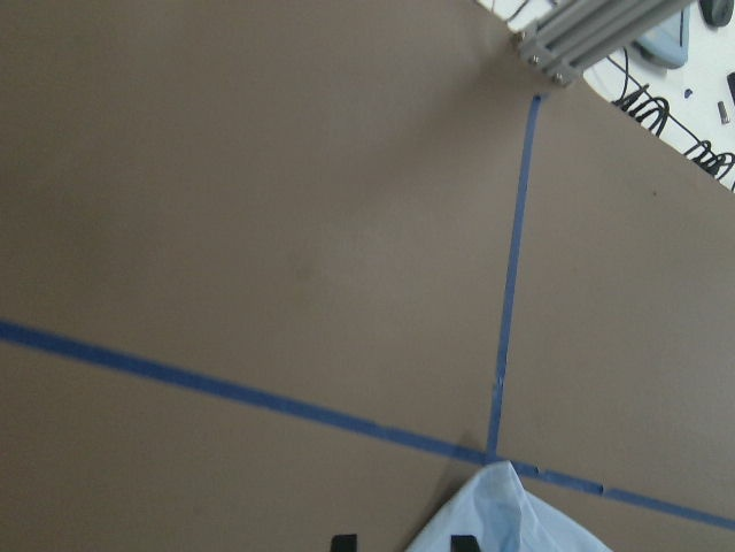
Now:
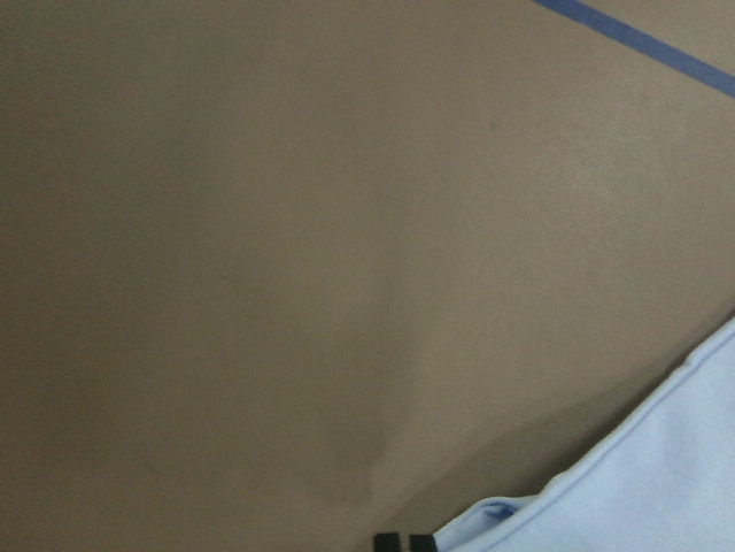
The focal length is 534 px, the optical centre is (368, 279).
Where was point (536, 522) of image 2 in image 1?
out of view
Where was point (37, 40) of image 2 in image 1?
out of view
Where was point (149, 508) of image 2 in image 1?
out of view
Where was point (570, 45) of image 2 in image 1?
[252, 441]
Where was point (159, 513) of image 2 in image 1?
out of view
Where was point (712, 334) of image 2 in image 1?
out of view
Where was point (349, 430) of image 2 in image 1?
out of view
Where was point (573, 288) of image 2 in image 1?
out of view
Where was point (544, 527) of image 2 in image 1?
out of view
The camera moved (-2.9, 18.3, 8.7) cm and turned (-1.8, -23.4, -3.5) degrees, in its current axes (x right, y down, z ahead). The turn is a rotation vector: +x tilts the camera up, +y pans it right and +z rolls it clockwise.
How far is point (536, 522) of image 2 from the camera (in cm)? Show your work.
Same point in image 1: out of view, so can't triangulate
Depth by eye ≈ 17.4 cm
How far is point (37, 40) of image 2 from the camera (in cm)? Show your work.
Same point in image 1: out of view, so can't triangulate
Depth by eye ≈ 20.1 cm
